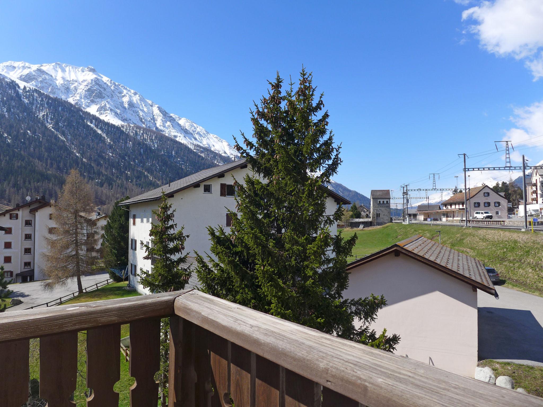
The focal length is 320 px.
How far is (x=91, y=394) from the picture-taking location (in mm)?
1453

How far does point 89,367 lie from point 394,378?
1293mm

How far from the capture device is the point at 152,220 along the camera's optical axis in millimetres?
25156

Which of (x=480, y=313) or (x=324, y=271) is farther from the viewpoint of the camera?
(x=480, y=313)

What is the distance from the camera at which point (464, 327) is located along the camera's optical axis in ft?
37.0

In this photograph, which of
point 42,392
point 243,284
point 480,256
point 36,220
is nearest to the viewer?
point 42,392

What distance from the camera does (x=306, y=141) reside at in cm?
990

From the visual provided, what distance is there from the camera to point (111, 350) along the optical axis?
149cm

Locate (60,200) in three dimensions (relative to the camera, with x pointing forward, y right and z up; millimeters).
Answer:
(32812, -21689, 287)

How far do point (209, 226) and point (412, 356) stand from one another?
8893mm

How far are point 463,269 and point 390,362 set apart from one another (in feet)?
45.3

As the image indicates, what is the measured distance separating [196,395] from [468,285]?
12.4m

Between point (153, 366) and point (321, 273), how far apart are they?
8.30 metres

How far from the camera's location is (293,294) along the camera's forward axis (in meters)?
8.39

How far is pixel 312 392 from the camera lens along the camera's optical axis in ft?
3.73

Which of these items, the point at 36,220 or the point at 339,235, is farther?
the point at 36,220

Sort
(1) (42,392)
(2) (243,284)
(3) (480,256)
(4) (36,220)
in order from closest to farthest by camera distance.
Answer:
(1) (42,392), (2) (243,284), (3) (480,256), (4) (36,220)

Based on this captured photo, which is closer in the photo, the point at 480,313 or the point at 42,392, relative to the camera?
the point at 42,392

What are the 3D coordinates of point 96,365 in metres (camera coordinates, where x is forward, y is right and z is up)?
(1.46, -0.80, -0.74)

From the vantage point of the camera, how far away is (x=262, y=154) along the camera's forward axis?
10828 millimetres

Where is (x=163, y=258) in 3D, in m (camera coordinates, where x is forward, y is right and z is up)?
(10.72, -3.62, -1.86)

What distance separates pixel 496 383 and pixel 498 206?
217 ft

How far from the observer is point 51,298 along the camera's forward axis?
34219mm
